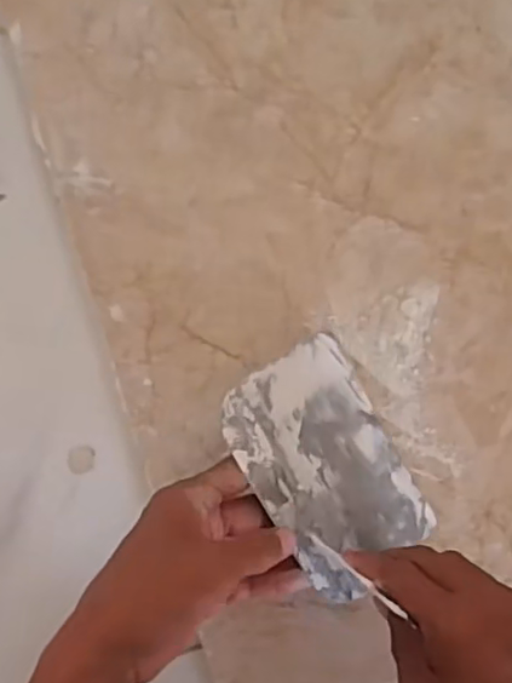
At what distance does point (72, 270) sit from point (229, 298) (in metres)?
0.10

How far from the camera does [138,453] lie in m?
0.46

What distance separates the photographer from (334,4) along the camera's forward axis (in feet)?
1.58

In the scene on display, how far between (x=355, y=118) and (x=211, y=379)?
7.28 inches

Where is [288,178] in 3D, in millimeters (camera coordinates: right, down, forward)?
(21, -99, 471)

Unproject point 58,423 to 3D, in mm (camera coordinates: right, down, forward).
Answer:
(-121, 52, 472)

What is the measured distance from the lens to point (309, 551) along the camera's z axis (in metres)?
0.41

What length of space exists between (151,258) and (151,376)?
7.1 cm

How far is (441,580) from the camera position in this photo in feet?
1.14

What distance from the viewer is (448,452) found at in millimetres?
460

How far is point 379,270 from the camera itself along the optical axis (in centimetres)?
46.9

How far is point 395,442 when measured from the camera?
1.511 ft

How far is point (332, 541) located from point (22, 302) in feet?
0.78

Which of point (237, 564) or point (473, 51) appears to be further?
point (473, 51)

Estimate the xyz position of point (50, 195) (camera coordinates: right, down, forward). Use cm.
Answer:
(-12.2, -8.6, 47.2)

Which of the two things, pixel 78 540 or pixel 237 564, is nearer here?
pixel 237 564

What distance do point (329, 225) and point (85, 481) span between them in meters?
0.22

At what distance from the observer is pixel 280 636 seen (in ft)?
1.49

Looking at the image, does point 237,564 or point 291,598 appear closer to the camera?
point 237,564

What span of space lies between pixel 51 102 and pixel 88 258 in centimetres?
9.6

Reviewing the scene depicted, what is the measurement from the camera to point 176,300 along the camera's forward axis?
46.7cm
